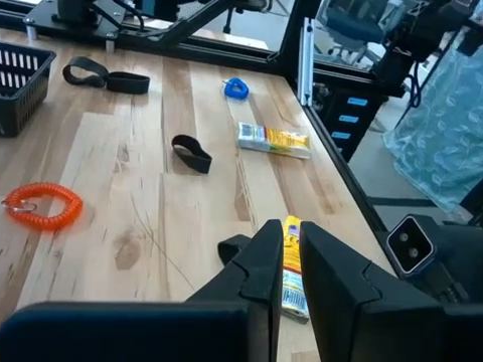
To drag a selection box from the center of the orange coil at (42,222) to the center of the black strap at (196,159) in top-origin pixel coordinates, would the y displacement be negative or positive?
negative
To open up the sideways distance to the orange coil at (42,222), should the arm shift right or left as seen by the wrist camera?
right
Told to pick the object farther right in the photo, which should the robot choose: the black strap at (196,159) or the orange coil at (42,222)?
the black strap
